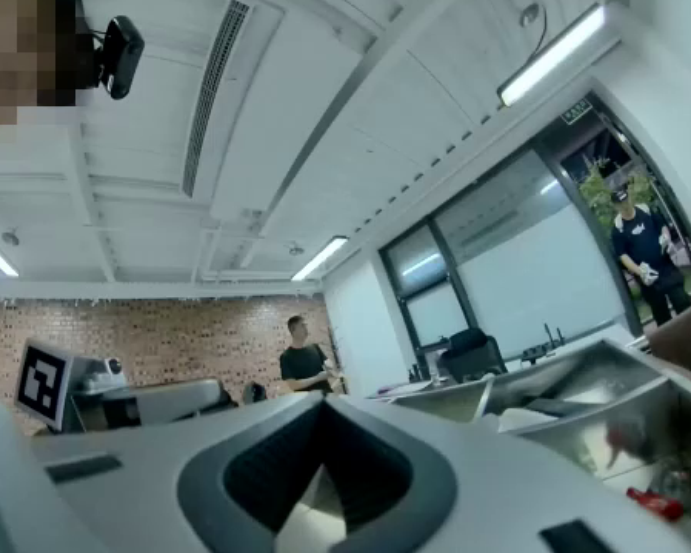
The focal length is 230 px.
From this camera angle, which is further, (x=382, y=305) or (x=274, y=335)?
(x=274, y=335)

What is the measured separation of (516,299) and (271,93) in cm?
304.5

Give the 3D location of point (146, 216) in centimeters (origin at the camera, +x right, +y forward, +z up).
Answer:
(-213.8, 198.8, 65.8)

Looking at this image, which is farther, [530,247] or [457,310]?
[457,310]

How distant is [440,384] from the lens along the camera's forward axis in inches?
73.18

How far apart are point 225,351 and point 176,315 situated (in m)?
0.981

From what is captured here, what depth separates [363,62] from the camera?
1288 mm

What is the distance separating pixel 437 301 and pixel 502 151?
208.6 centimetres

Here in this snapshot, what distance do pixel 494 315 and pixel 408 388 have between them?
4.738ft

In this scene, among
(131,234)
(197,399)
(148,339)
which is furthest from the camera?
(148,339)

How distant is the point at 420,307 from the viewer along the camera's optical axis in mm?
3321

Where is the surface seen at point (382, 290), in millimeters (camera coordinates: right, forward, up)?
(548, 3445, -205)

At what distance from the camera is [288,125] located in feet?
4.416

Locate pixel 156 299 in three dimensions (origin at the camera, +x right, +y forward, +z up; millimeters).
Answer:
(-2962, 3002, -370)

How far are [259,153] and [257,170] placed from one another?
0.512ft

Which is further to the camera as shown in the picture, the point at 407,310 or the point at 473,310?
the point at 407,310

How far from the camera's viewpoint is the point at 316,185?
248.5 centimetres

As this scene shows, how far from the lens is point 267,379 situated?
3.431 m

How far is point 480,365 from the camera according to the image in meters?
1.787

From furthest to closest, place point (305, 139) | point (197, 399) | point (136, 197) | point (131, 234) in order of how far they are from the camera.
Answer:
point (131, 234)
point (136, 197)
point (305, 139)
point (197, 399)

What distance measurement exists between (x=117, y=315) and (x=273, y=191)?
3.162 metres

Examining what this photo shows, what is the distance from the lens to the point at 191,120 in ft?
3.711

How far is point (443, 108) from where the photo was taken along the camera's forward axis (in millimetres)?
1945
